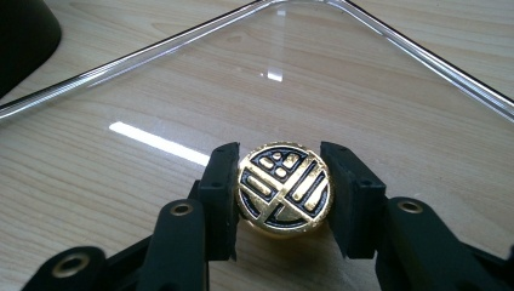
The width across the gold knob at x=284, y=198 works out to 29 millimetres.
